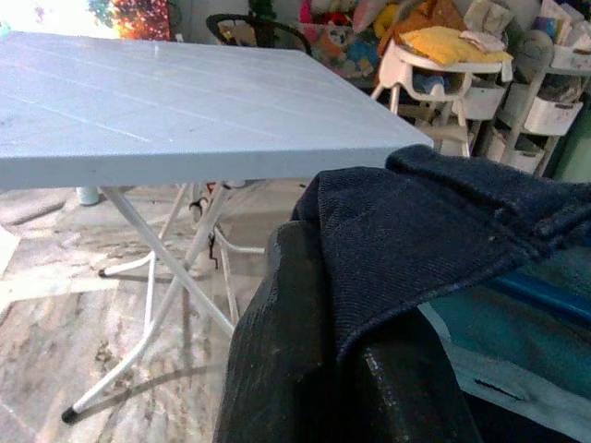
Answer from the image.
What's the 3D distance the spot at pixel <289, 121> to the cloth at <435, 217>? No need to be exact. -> about 21 inches
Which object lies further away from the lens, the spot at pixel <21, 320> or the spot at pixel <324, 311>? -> the spot at pixel <21, 320>
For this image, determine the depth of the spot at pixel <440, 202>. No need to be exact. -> about 3 inches
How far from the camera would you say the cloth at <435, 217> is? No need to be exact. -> about 3 inches
